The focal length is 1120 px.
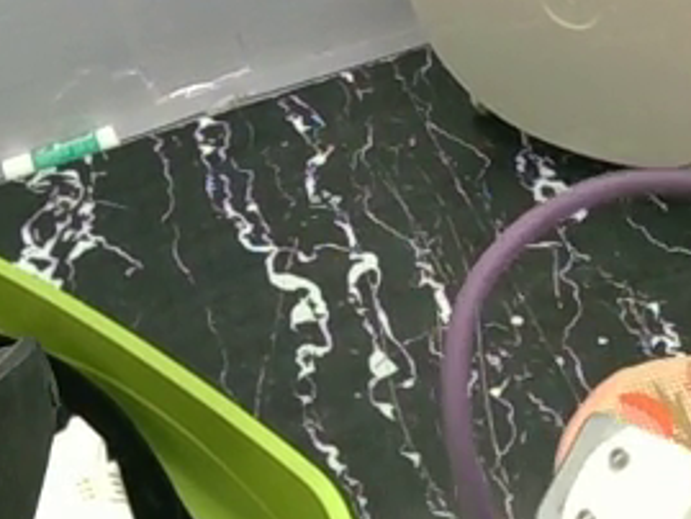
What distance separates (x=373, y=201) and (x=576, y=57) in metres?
0.157

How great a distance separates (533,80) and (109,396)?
0.990 feet

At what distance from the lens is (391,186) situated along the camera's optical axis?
704 millimetres

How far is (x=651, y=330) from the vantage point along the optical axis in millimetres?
600

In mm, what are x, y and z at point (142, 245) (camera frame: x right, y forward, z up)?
(-126, 703, 9)

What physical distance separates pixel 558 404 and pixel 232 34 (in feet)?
1.172

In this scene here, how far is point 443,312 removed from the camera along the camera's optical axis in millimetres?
632

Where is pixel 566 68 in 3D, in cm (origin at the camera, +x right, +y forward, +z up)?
(12.7, 62.8, 10.9)

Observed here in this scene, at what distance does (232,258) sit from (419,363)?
0.144 meters

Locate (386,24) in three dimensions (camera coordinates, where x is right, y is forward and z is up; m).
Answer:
(0.030, 0.797, 0.169)

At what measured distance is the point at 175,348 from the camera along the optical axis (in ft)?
2.116

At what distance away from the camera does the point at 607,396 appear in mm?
520

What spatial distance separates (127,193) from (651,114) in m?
0.339

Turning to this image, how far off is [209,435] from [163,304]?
15.4cm

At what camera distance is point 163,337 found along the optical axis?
65.0cm

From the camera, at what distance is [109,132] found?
0.781 meters

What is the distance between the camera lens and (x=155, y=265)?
0.690m

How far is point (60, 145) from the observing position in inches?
30.62
